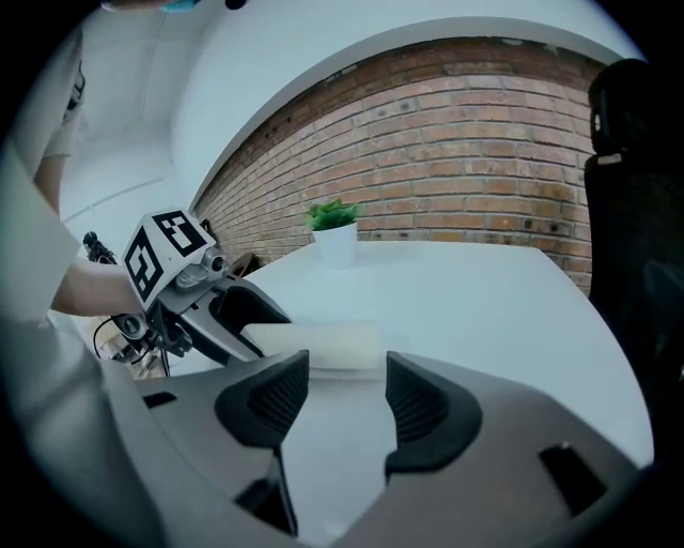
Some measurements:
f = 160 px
Which one is deeper in the image, the spot at (196, 321) or the spot at (284, 195)? Use a full sentence.
Answer: Between the spot at (284, 195) and the spot at (196, 321), the more distant from the lens is the spot at (284, 195).
Quick one: the spot at (301, 133) nearer the lens than the spot at (390, 271)? (Y/N)
Answer: N.
What is the direct line distance between the spot at (419, 143) and the spot at (262, 172)? Use a full sentence.
Answer: From the spot at (419, 143) to the spot at (262, 172) it is 90.6 cm.
distance the spot at (196, 321) and the spot at (301, 133)
Use a full sentence.
Answer: The actual distance between the spot at (196, 321) and the spot at (301, 133) is close to 87.7 cm.
